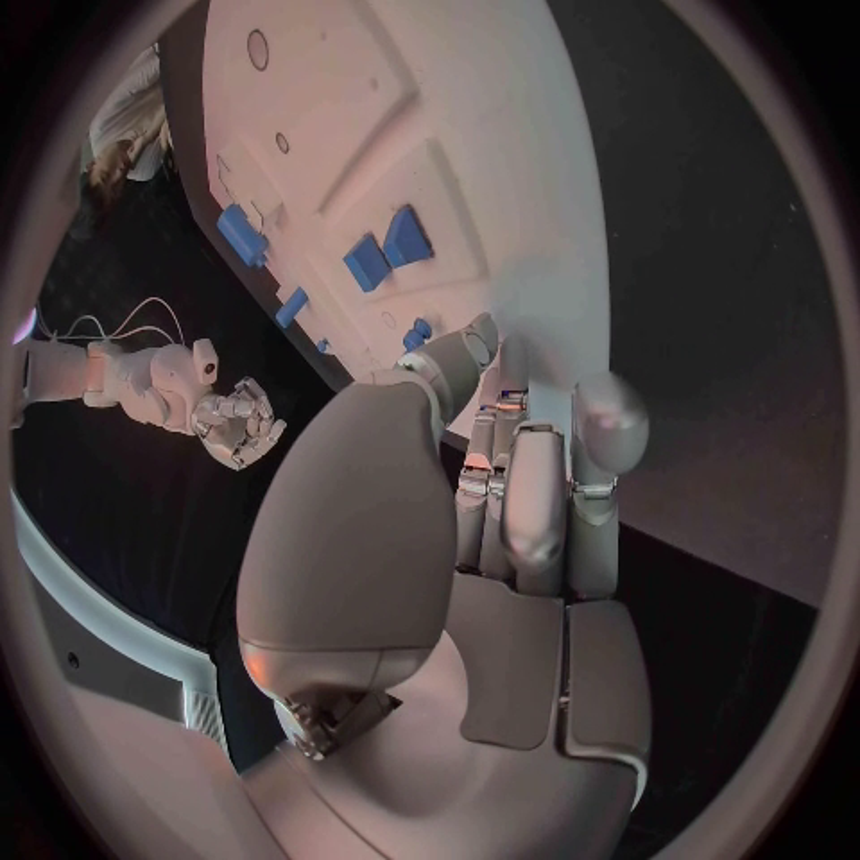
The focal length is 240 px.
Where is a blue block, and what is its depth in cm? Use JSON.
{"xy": [404, 242], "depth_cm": 9.4}
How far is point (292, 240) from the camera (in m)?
0.185
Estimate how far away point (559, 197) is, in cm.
6.3
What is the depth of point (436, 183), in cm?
7.8
